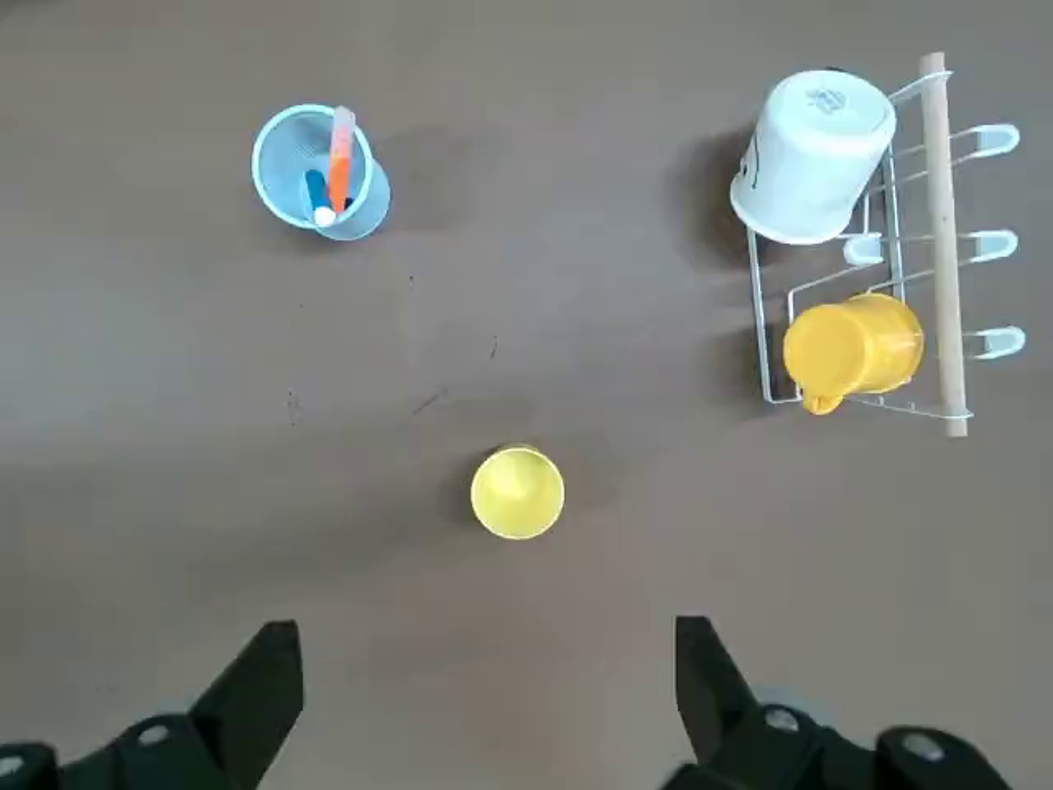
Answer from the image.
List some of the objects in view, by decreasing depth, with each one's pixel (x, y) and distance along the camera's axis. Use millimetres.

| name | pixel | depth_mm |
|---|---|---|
| yellow cup | [517, 492] | 569 |
| light blue cup | [295, 142] | 496 |
| blue marker | [323, 214] | 455 |
| orange marker | [344, 120] | 454 |
| white wire mug rack | [879, 241] | 427 |
| yellow cup | [869, 343] | 425 |
| white mug | [818, 139] | 415 |

